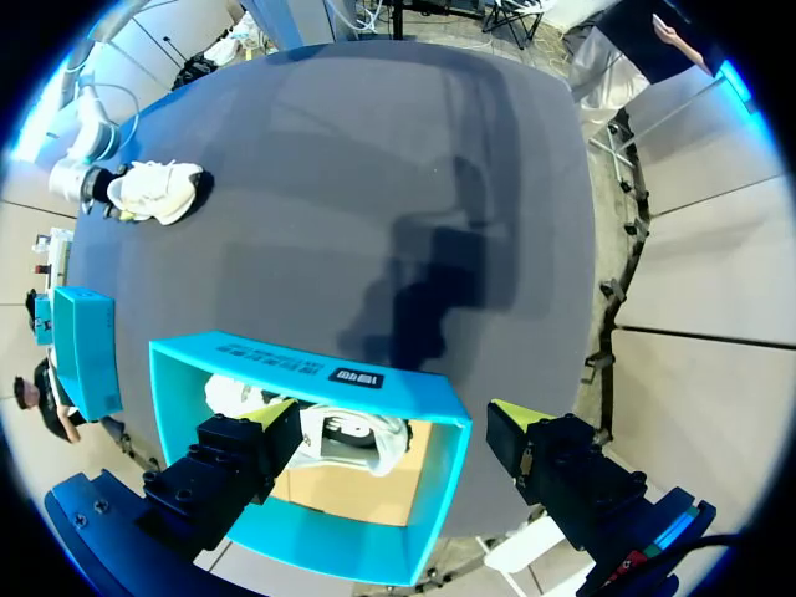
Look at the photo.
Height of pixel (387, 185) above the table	0.0 inches.
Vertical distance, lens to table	13.6 inches.
